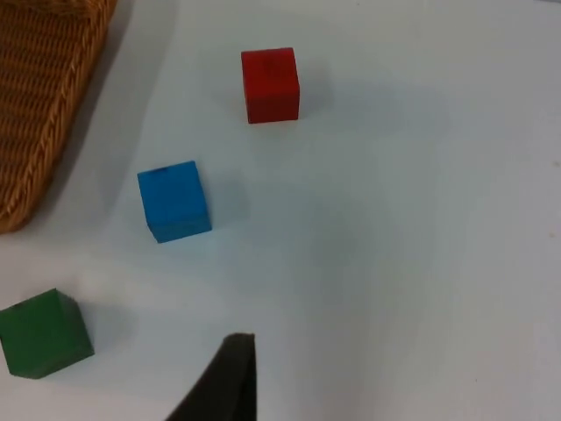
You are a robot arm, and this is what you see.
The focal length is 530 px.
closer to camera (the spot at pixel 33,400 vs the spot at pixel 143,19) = The spot at pixel 33,400
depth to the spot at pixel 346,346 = 44.9 centimeters
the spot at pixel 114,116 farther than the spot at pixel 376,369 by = 8.1 centimeters
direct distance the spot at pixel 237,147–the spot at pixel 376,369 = 23.9 centimeters
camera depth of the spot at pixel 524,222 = 49.1 centimeters
